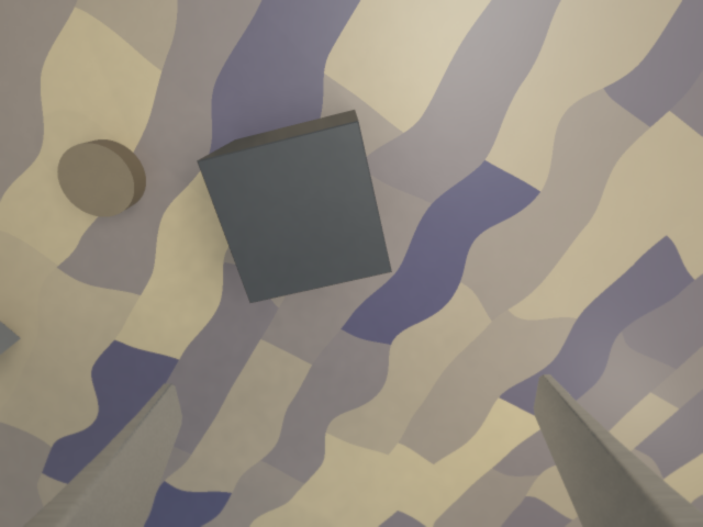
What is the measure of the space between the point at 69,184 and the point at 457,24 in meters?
0.17

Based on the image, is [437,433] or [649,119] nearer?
[649,119]

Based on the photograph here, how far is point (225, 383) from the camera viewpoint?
230 millimetres

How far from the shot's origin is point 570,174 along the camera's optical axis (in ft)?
0.62

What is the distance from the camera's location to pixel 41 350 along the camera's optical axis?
0.22 meters

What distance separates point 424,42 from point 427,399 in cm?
17.4

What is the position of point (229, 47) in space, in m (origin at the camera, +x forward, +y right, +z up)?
(0.168, -0.047, 0.083)

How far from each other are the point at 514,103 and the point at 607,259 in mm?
88

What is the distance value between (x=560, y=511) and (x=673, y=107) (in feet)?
0.78

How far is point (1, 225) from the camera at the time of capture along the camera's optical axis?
19.5cm

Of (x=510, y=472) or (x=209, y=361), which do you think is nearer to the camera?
(x=209, y=361)

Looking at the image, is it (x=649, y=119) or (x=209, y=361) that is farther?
(x=209, y=361)

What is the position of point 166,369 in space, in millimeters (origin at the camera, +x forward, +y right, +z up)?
(226, -96, -55)

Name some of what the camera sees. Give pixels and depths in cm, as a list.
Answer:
- cap (101, 177): 17.5 cm
- cube (298, 206): 14.0 cm

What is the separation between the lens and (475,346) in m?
0.22

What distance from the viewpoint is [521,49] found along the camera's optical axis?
0.557 feet

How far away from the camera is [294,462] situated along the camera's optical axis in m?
0.25

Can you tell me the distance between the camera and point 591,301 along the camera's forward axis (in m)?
0.21
